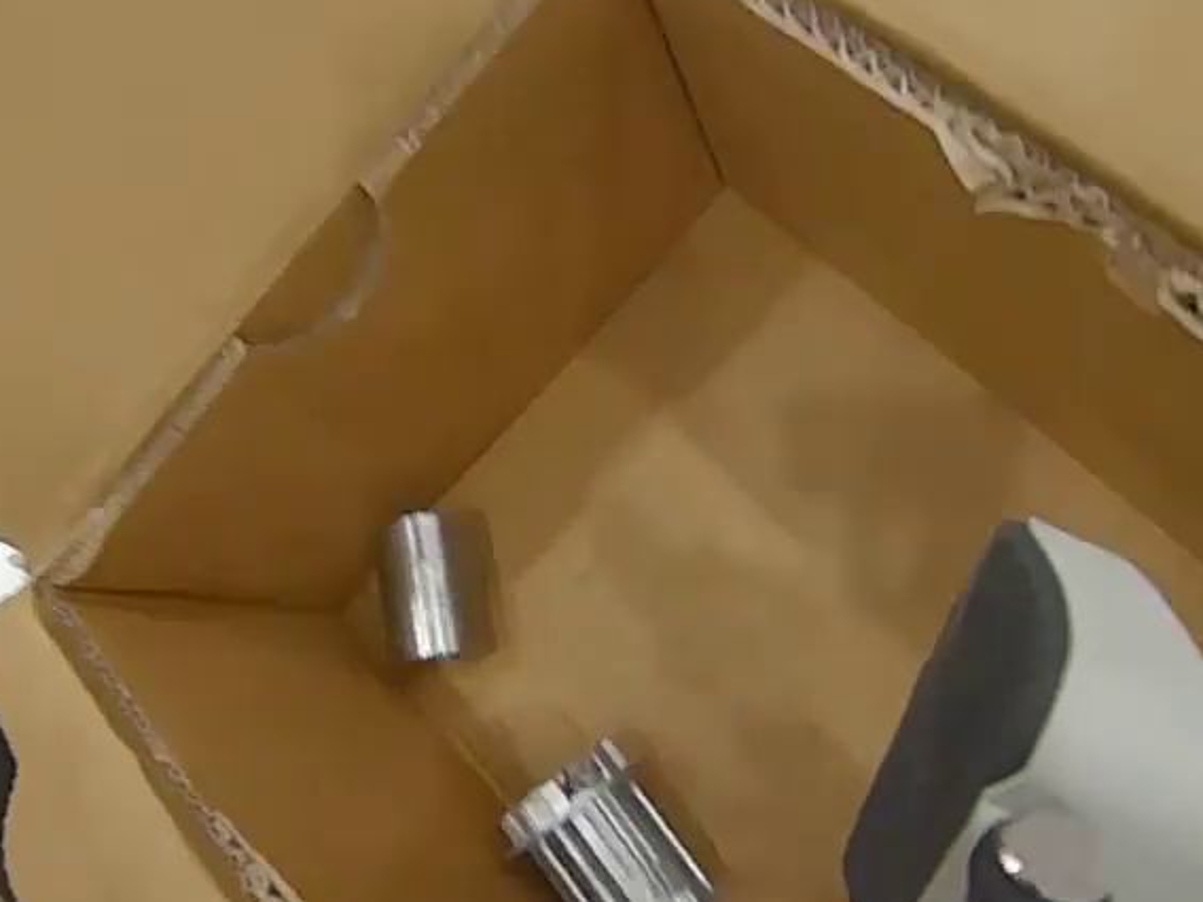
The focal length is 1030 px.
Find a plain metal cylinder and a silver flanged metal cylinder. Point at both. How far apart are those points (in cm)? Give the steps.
Plain metal cylinder: pixel (428, 557), depth ~ 37.0 cm
Silver flanged metal cylinder: pixel (587, 828), depth ~ 31.8 cm
Difference across the image ~ 9.6 cm
Depth difference = 37.0 - 31.8 = 5.2 cm
Distance = sqrt(difference across the image**2 + depth difference**2) = sqrt(9.6**2 + 5.2**2) = 10.9 cm
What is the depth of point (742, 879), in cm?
34.1
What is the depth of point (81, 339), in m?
0.26
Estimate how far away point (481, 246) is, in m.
0.31
